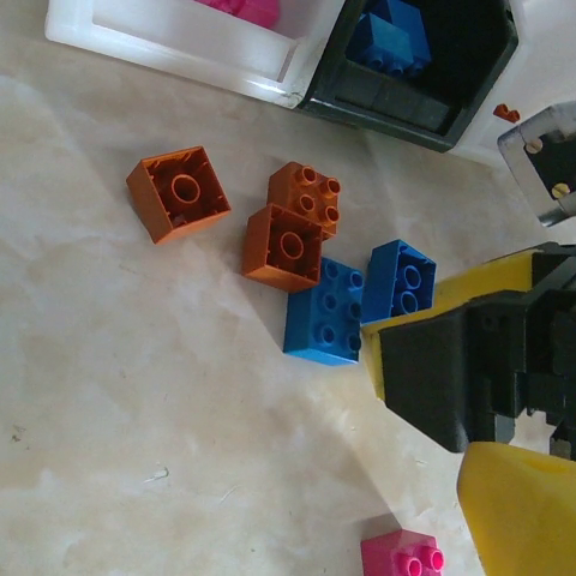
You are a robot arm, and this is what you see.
> Suppose a calibration error shifted a marker from the blue lego @ (322, 335) to the orange-brown lego @ (178, 197). In which direction is the shift, left or right? Answer in JSON.
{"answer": "left"}
> To shift the view from the orange-brown lego @ (178, 197) toward the blue lego @ (322, 335), should the camera pan right or left? Answer in JSON.
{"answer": "right"}
> With the camera held level facing north, which way from centre lies the pink lego @ (402, 552), west or east? Answer in JSON.
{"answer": "east"}
